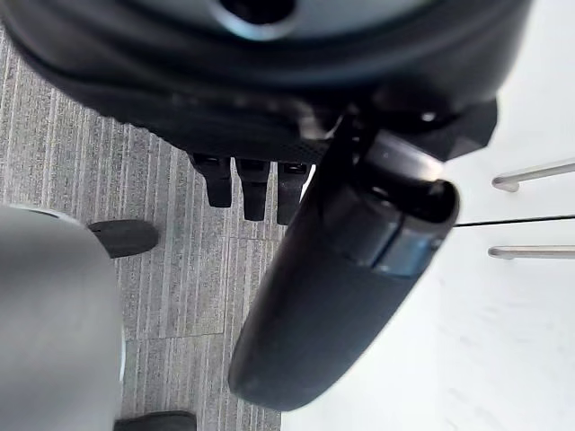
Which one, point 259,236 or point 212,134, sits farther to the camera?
point 259,236

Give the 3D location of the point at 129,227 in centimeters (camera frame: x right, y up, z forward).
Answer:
(-32.3, 0.0, 52.2)

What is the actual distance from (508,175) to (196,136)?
260mm

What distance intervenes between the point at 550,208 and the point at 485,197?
0.170 feet

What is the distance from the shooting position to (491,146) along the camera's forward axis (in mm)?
244

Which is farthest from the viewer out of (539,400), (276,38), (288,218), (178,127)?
(539,400)

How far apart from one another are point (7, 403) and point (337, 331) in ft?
0.529

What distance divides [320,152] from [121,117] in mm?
47

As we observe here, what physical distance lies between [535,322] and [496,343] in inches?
1.60

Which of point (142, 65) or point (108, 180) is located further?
point (108, 180)

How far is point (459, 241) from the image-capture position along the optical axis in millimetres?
275

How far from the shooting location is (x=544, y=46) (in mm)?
208

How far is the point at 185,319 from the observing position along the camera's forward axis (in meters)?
0.564

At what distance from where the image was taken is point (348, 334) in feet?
0.204

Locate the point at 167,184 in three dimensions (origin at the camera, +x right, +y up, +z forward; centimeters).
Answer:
(-26.9, 8.8, 55.7)

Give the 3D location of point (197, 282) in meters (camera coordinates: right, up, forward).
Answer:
(-0.216, -0.115, 0.576)

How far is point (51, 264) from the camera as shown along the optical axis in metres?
0.153

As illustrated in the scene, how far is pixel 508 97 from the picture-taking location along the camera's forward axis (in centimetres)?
23.3

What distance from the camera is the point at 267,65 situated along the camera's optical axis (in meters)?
0.047

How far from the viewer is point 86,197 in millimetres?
502

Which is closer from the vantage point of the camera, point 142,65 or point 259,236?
point 142,65

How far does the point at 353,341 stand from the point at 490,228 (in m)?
0.242

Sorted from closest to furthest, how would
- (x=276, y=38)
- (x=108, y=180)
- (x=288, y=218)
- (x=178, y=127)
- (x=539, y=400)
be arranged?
(x=276, y=38), (x=178, y=127), (x=288, y=218), (x=539, y=400), (x=108, y=180)
